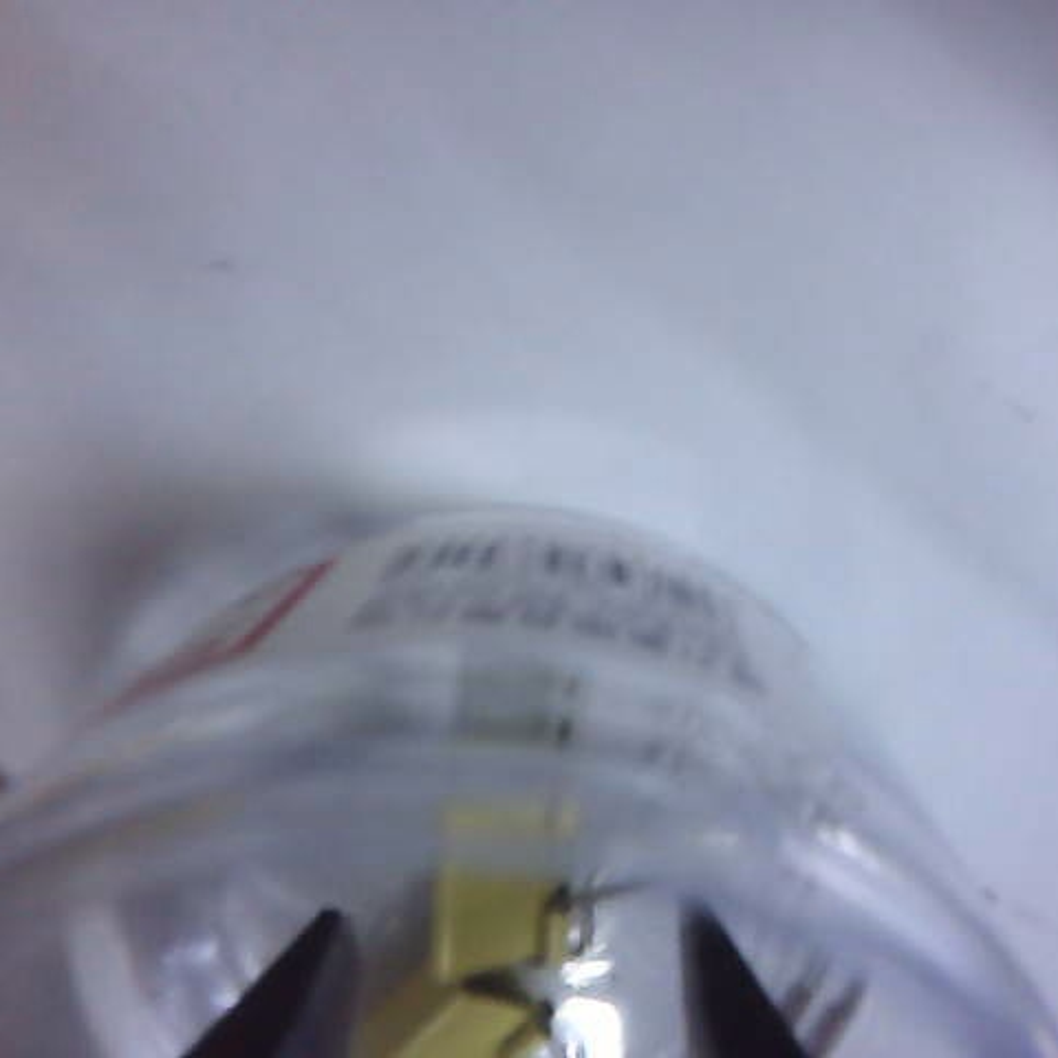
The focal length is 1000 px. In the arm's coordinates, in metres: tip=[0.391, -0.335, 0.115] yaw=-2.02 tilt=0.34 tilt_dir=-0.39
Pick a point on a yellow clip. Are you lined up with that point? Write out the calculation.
Yellow clip: at (501, 926)
Spot straight below the gripper: (545, 806)
Offset right in the picture: about -0.005 m
Offset up in the picture: about -0.016 m
Picture right, in the arm's axes = (cos(yaw), sin(yaw)) = (cos(-2.02), sin(-2.02)) = (-0.434, -0.901)
Picture up, in the arm's axes = (-sin(yaw), cos(yaw)) = (0.901, -0.434)
Move = offset right * picture right + offset up * picture up = -0.005 * (-0.434, -0.901) + (-0.016) * (0.901, -0.434) = (-0.012, 0.011) m
Goal = tip + move = (0.391, -0.335) + (-0.012, 0.011) = (0.379, -0.324) m
Length of the move = sqrt((-0.012)^2 + 0.011^2) = 0.016 m
Lined up (within 0.02 m)? 0.016 < 0.02, so yes
